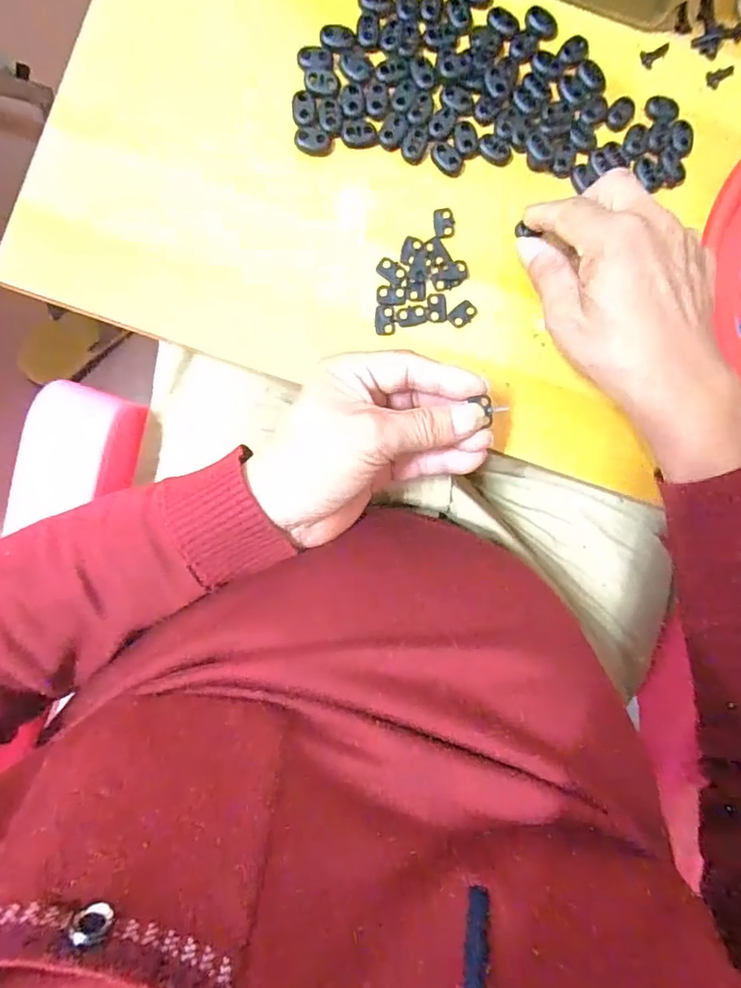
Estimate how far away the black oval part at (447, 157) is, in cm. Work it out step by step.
Endpoints: (434, 144), (459, 175)
Actual span: about 2.5 cm
Apparent span = sqrt((459 - 434)^2 + (175 - 144)^2) = 40 px
Focal length: about 540 px
Distance from the camera = focal length * actual span / apparent span = 540 * 2.5 / 40 = 33.8 cm
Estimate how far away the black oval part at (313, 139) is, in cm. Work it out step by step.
Endpoints: (294, 140), (333, 140)
Actual span: about 2.4 cm
Apparent span = 333 - 294 = 39 px
Distance from the camera = focal length * actual span / apparent span = 540 * 2.4 / 39 = 33.2 cm
